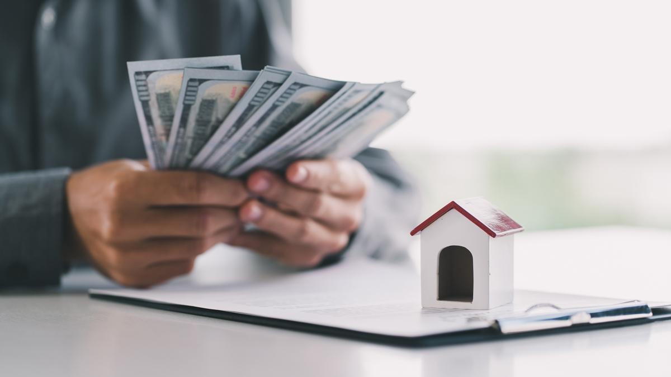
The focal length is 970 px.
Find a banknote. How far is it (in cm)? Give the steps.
Location: (328, 126)
Edges: (238, 174), (399, 82)
Apparent size = √((399 − 238)² + (174 − 82)²) = 185 px
Actual size ≈ 10.9 cm
Depth = focal length × actual size ÷ apparent size = 970 × 10.9 ÷ 185 = 57.2 cm
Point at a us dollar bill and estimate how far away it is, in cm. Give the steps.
Location: (348, 123)
Edges: (236, 172), (406, 90)
Apparent size = √((406 − 236)² + (172 − 90)²) = 189 px
Actual size ≈ 11.3 cm
Depth = focal length × actual size ÷ apparent size = 970 × 11.3 ÷ 189 = 58.0 cm
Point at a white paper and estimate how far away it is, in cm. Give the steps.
Location: (348, 299)
Edges: (90, 291), (614, 303)
Apparent size = √((614 − 90)² + (303 − 291)²) = 524 px
Actual size ≈ 28.2 cm
Depth = focal length × actual size ÷ apparent size = 970 × 28.2 ÷ 524 = 52.2 cm
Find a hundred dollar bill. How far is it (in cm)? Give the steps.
Location: (307, 127)
Edges: (231, 175), (374, 84)
Apparent size = √((374 − 231)² + (175 − 84)²) = 169 px
Actual size ≈ 10.0 cm
Depth = focal length × actual size ÷ apparent size = 970 × 10.0 ÷ 169 = 57.4 cm
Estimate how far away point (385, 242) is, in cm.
80.6
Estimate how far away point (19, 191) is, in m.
0.644
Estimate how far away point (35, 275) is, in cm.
62.6
